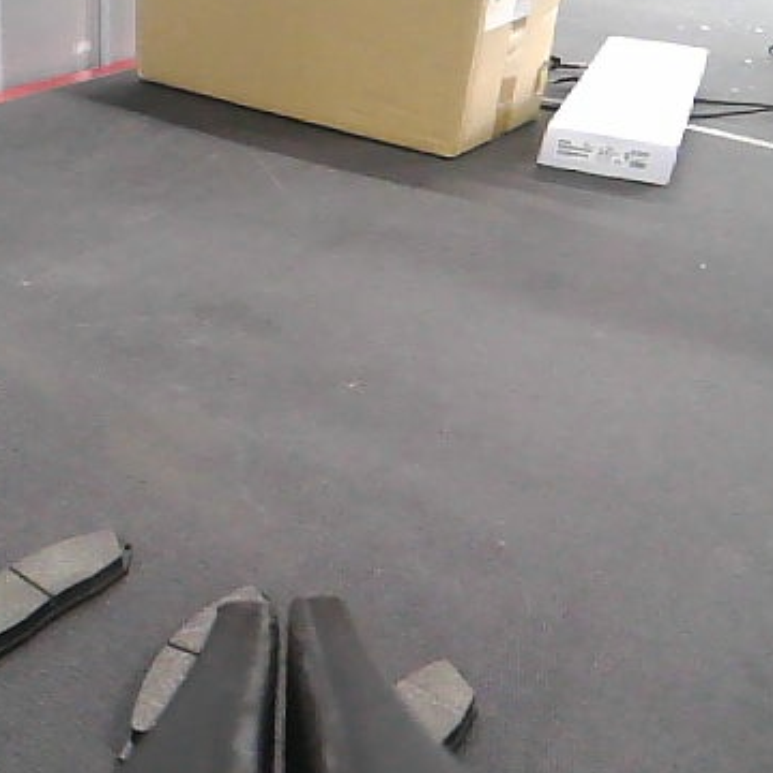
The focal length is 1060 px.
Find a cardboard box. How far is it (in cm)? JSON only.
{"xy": [394, 37], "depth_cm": 117.3}
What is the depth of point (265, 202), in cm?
103.0
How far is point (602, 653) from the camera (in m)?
0.515
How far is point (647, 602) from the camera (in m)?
0.550
